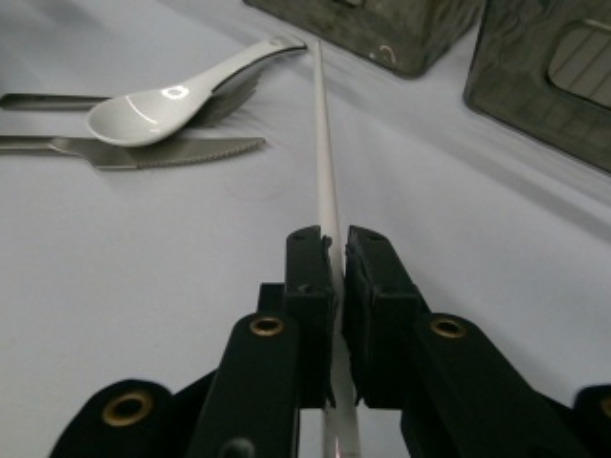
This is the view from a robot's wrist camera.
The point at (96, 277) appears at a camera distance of 19.5 centimeters.
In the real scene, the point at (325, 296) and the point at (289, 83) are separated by 19.7 centimeters, point to point.
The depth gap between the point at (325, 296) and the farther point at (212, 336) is 10.1 centimeters.
